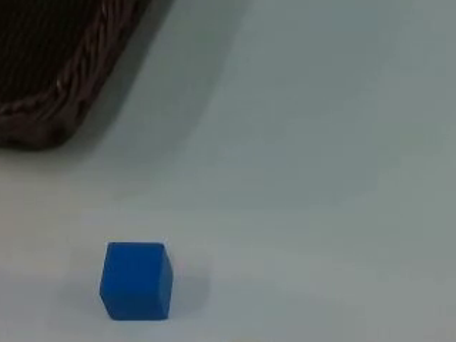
Side to side, the width of the small blue cube at (136, 281) is about 0.037 m.
As for the small blue cube at (136, 281) and the basket at (126, 3), the farther away is the basket.
The actual distance between the basket at (126, 3) and the small blue cube at (136, 281) is close to 0.174 m.
